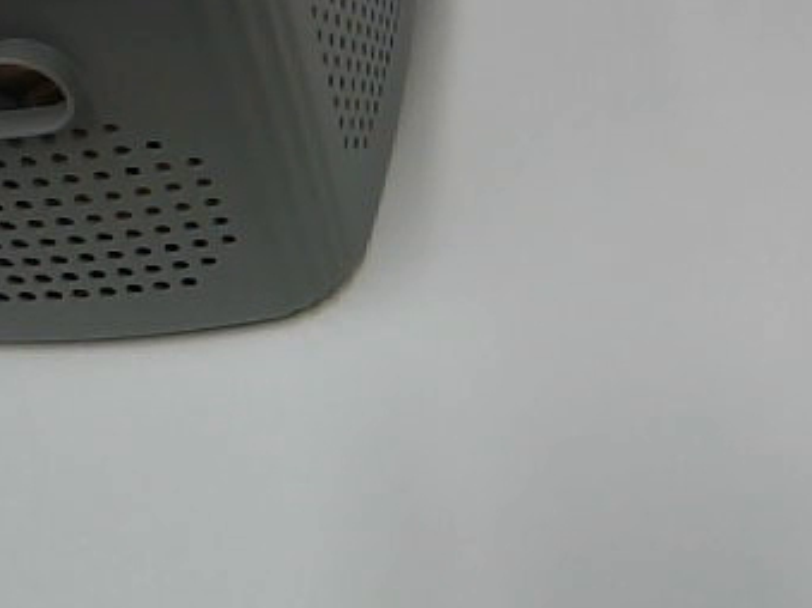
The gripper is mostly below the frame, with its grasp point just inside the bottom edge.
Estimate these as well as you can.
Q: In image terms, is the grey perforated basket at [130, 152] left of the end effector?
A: yes
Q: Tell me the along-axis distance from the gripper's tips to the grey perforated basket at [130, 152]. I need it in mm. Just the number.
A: 267
